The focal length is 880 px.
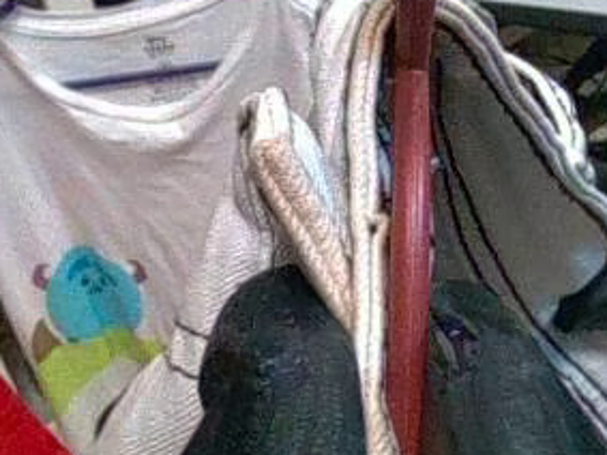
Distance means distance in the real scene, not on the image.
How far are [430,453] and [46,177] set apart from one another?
617 millimetres

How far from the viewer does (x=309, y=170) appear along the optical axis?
0.089 meters

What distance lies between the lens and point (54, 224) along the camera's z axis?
67.5 centimetres

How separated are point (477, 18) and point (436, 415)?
0.187ft

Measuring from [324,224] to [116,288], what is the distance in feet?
2.095

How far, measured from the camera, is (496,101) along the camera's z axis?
0.118 m

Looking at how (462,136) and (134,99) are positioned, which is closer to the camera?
(462,136)

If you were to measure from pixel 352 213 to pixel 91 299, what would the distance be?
2.106 feet

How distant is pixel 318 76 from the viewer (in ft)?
0.326

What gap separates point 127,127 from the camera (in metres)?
0.627

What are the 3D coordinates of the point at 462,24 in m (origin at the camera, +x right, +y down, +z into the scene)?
(0.020, -0.025, 0.109)

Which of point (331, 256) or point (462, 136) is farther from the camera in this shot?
point (462, 136)

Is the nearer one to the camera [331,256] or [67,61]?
[331,256]

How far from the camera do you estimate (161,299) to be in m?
0.712

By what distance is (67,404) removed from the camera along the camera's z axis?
733 mm

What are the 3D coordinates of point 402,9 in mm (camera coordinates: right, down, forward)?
(10, -22, 89)

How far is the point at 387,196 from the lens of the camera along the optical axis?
90 mm
